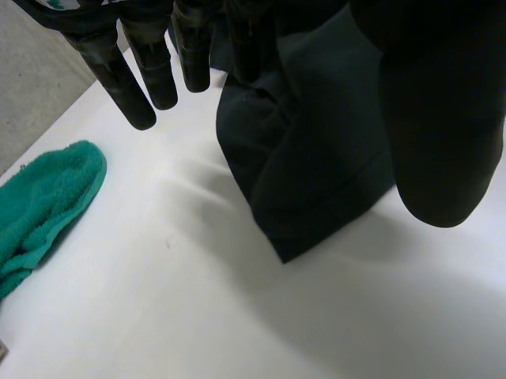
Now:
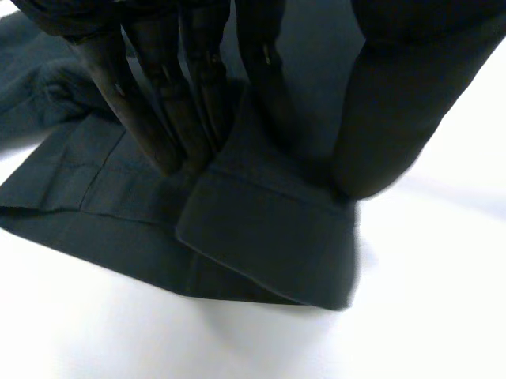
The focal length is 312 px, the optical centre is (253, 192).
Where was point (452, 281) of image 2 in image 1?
out of view
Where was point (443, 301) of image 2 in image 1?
out of view
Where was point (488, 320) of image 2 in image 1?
out of view
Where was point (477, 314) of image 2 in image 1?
out of view
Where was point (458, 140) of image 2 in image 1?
out of view
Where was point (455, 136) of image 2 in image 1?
out of view
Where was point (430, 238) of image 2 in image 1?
out of view
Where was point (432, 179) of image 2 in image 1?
out of view
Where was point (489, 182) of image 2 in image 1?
out of view
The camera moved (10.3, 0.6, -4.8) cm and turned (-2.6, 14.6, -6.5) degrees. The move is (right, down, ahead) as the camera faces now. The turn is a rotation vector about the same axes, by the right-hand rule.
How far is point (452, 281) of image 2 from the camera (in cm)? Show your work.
Same point in image 1: out of view, so can't triangulate
Estimated depth ≈ 22.6 cm
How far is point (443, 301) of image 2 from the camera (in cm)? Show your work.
Same point in image 1: out of view, so can't triangulate
Estimated depth ≈ 21.8 cm
